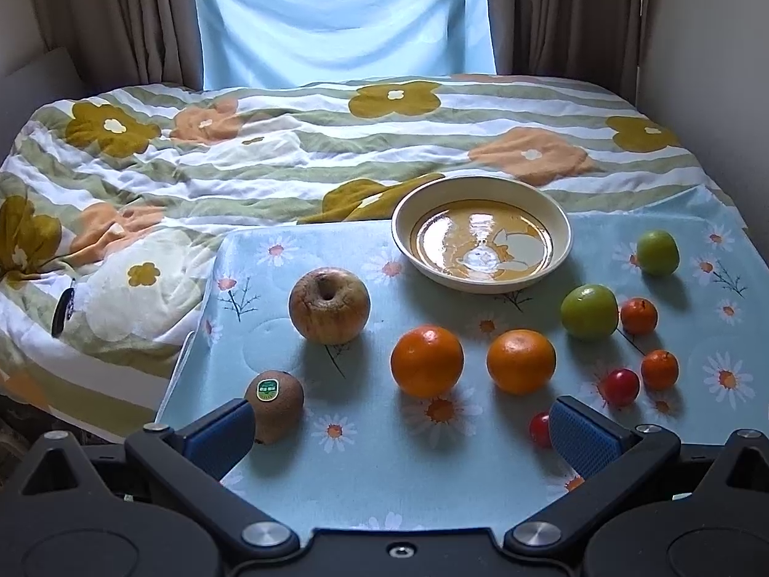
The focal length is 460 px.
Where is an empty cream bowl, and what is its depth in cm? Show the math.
Location: (557, 235)
Opposite edges: (391, 227), (572, 241)
Size in the image = sqrt((572 - 391)**2 + (241 - 227)**2) = 182 px
Physical size ~ 19.8 cm
Depth = focal length * physical size / size in the image = 460 * 19.8 / 182 = 50.0 cm
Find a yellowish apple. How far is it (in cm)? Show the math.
Location: (329, 306)
Opposite edges: (289, 306), (370, 306)
Size in the image = 370 - 289 = 81 px
Physical size ~ 7.2 cm
Depth = focal length * physical size / size in the image = 460 * 7.2 / 81 = 40.9 cm
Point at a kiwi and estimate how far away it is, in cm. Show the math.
Location: (275, 404)
Opposite edges: (268, 370), (284, 437)
Size in the image = sqrt((284 - 268)**2 + (437 - 370)**2) = 69 px
Physical size ~ 5.7 cm
Depth = focal length * physical size / size in the image = 460 * 5.7 / 69 = 38.0 cm
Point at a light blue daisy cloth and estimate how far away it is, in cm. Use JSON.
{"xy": [348, 463], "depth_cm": 34.6}
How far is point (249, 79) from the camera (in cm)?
160.6
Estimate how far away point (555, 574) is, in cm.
5.4
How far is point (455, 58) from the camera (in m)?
1.606
